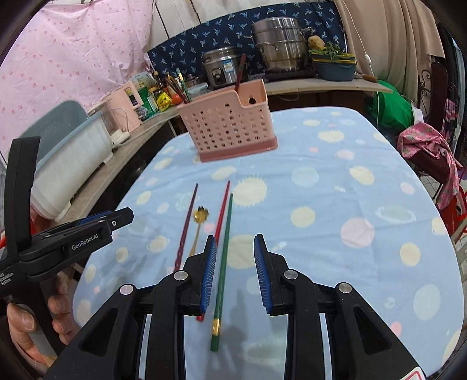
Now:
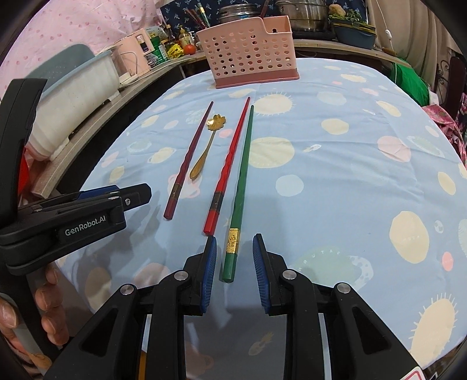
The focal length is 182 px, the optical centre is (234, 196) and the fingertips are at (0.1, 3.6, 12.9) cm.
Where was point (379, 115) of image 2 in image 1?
[349, 192]
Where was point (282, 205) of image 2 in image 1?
[248, 303]
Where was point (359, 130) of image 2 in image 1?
[326, 217]
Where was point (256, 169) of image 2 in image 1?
[232, 270]
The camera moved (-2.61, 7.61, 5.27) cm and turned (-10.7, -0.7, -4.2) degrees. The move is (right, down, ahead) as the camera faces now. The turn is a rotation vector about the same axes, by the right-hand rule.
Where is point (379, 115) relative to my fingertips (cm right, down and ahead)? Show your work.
Same point in image 1: (349, 192)
Lens distortion: too large to triangulate
Estimated depth ≈ 17.6 cm
Right of the camera ≈ 20.7 cm
Down from the camera ≈ -11.5 cm
From the fingertips = (right, down, depth) − fingertips = (20.7, -11.5, 17.6) − (0.1, 3.6, 12.9) = (20.6, -15.1, 4.7) cm
Between the fingers? no
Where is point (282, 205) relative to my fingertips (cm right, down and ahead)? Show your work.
Same point in image 1: (248, 303)
Lens distortion: too large to triangulate
Estimated depth ≈ 14.3 cm
Right of the camera ≈ 3.9 cm
Down from the camera ≈ 0.8 cm
From the fingertips = (right, down, depth) − fingertips = (3.9, 0.8, 14.3) − (0.1, 3.6, 12.9) = (3.8, -2.8, 1.4) cm
Between the fingers? no
